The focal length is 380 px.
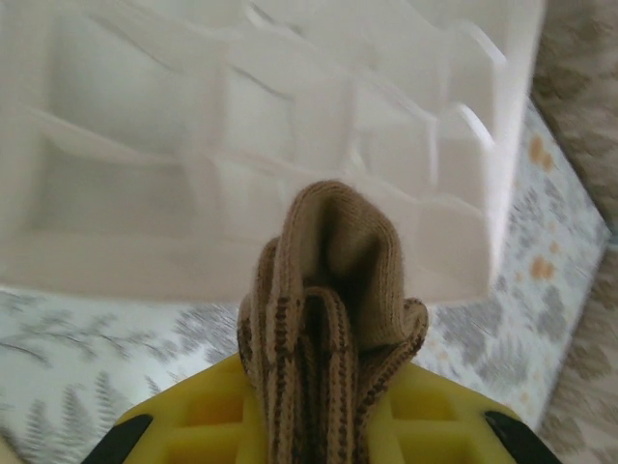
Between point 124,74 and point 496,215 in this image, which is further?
point 496,215

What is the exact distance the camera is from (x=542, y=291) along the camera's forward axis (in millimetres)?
596

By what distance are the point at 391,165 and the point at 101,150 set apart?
18.3cm

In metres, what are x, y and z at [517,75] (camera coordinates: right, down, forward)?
(0.161, -0.123, 0.292)

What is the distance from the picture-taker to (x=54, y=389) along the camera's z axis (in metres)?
0.240

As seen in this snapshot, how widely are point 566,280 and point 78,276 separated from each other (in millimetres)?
714

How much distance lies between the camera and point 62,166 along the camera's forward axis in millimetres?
208

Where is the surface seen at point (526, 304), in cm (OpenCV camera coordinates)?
(33.0, 11.1, 57.4)

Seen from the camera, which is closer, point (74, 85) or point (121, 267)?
point (74, 85)

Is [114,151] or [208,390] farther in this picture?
[114,151]

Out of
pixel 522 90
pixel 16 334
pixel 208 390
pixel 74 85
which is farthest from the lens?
pixel 522 90

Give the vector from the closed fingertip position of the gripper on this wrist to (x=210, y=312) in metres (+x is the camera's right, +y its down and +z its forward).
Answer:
(-0.081, 0.028, 0.198)

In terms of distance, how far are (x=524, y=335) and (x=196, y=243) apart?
554 millimetres

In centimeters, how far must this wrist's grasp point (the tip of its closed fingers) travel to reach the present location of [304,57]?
18.4

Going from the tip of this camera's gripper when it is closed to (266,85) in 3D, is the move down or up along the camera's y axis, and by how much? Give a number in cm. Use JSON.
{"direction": "up", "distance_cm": 11.9}

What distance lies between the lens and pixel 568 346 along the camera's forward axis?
2.255 ft

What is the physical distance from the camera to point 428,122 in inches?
10.76

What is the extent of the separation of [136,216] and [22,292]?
79 millimetres

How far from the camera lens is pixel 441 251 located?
0.290 metres

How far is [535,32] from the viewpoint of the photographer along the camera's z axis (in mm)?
290

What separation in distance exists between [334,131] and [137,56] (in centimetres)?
12.2

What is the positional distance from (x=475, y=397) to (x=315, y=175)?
0.605 feet

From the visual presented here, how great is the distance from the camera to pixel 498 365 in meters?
0.554

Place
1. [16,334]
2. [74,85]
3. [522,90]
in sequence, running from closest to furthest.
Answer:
[74,85] < [16,334] < [522,90]

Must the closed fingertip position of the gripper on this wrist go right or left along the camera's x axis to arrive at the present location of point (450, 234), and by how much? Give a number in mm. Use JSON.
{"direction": "right", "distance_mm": 106}

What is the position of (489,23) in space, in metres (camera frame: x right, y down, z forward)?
(0.133, -0.157, 0.281)

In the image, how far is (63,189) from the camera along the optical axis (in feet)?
0.695
